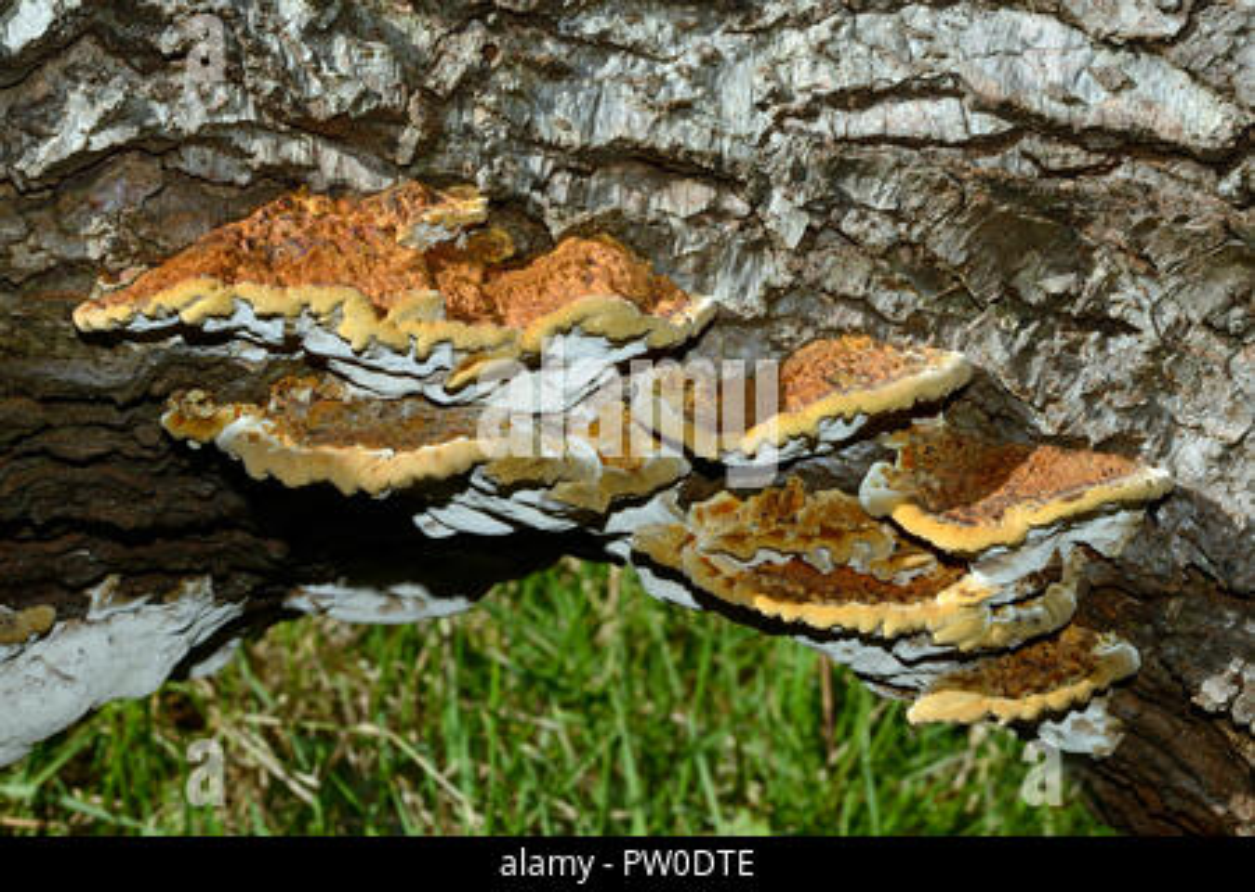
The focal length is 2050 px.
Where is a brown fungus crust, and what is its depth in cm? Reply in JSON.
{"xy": [405, 277], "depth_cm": 40.5}
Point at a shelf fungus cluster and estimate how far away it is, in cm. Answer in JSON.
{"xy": [637, 452], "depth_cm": 42.7}
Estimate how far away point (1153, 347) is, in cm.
41.9
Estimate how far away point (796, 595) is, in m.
0.441
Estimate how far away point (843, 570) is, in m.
0.445
